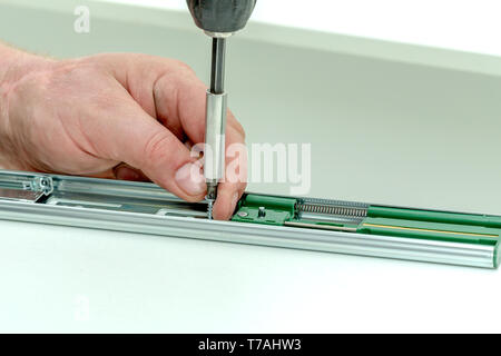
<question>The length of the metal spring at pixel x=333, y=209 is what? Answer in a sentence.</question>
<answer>The real-world length of the metal spring at pixel x=333, y=209 comes to approximately 1.3 inches.</answer>
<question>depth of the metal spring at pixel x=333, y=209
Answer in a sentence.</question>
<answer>The z-distance from the camera to the metal spring at pixel x=333, y=209 is 27.1 inches.</answer>
